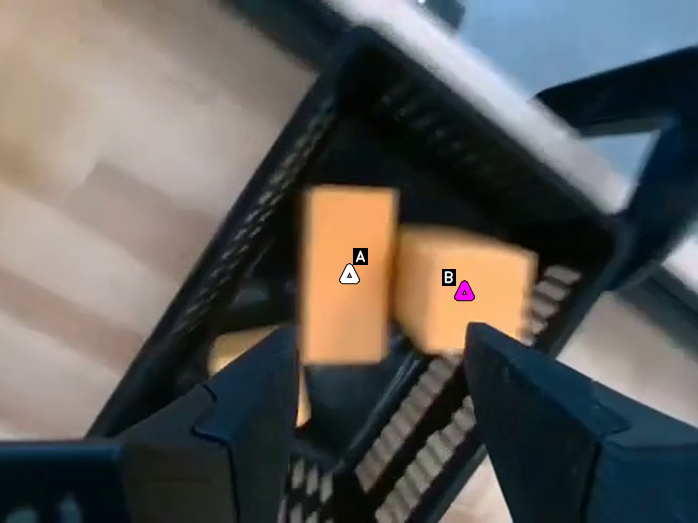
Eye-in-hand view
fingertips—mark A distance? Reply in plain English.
I estimate 5.6cm.

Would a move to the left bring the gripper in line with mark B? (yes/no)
No

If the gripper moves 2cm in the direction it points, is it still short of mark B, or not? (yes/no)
Yes

